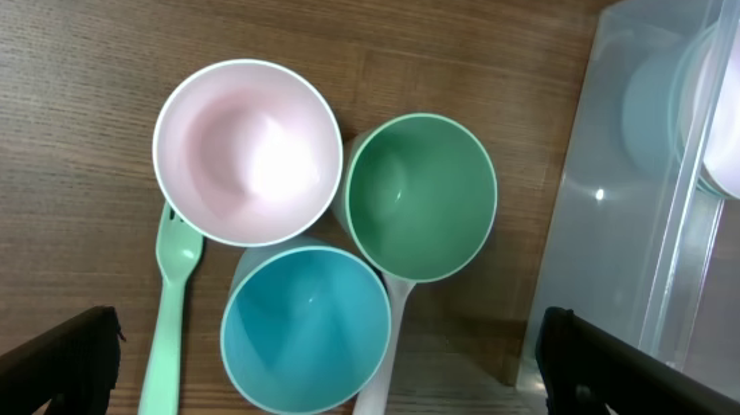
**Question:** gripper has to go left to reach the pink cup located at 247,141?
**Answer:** Yes

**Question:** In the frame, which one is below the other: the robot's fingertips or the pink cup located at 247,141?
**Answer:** The robot's fingertips

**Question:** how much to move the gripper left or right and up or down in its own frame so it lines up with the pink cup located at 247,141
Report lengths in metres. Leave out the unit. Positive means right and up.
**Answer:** (-0.048, -0.023)

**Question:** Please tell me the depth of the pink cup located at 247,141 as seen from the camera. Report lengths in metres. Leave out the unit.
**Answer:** 0.255

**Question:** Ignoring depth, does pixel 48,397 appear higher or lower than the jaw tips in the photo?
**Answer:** Lower

